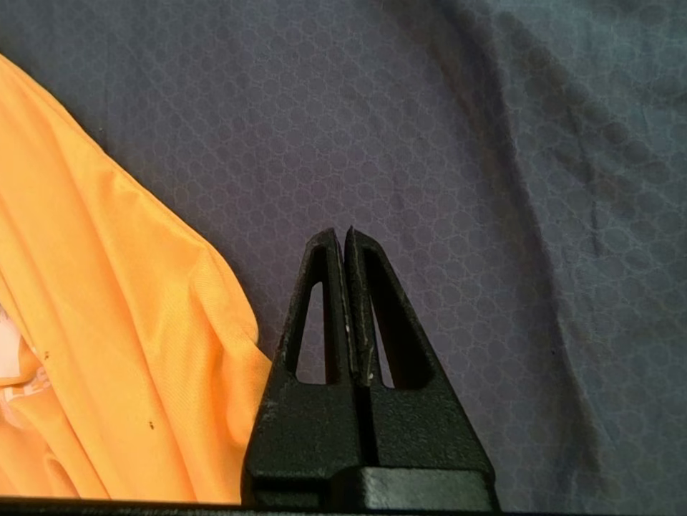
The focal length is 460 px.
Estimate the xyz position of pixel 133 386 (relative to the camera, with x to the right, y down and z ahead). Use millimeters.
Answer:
(-95, 58, 200)

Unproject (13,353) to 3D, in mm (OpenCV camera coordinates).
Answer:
(-171, 50, 222)

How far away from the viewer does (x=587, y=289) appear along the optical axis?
0.157 m

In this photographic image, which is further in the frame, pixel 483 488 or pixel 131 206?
pixel 131 206

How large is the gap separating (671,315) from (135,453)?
0.214 meters

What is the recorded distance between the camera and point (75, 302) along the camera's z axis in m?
0.205

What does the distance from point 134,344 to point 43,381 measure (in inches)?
2.75

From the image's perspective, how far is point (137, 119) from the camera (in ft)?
0.706

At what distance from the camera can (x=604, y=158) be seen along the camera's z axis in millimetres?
154

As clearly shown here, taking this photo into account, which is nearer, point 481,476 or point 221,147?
point 481,476

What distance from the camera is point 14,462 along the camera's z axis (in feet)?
0.744

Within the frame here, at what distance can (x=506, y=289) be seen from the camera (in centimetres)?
17.1

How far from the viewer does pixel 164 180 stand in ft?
0.696

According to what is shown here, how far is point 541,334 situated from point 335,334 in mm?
102

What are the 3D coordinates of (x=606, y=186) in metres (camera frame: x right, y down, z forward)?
(0.083, -0.023, 0.154)

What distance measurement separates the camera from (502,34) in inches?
6.44

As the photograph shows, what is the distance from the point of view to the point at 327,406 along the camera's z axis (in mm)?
78

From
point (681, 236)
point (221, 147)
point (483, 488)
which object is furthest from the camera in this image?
point (221, 147)

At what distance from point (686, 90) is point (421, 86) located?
8.2cm

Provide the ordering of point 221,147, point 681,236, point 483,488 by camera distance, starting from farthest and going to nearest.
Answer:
point 221,147
point 681,236
point 483,488

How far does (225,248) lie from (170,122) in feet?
0.216

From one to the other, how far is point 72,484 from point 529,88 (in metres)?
0.269
